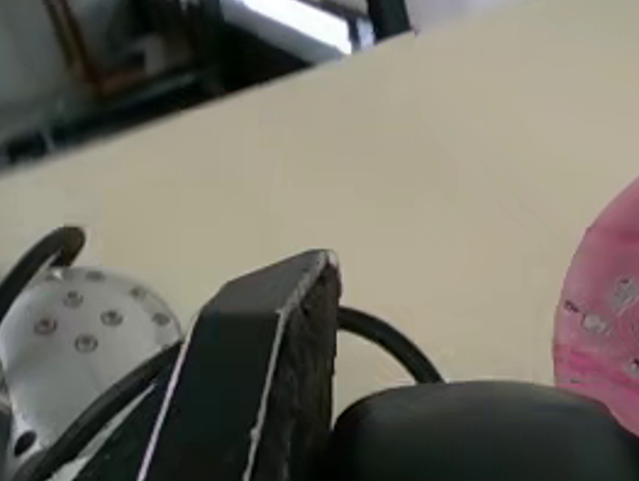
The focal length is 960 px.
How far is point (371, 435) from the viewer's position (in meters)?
0.08

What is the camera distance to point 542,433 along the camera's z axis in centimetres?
7.6

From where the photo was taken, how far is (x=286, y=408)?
0.07 m

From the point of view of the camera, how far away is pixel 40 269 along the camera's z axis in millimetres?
290

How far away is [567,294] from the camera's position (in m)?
0.24

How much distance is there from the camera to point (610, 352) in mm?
228

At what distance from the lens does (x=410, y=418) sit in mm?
80

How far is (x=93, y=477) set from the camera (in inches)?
2.59
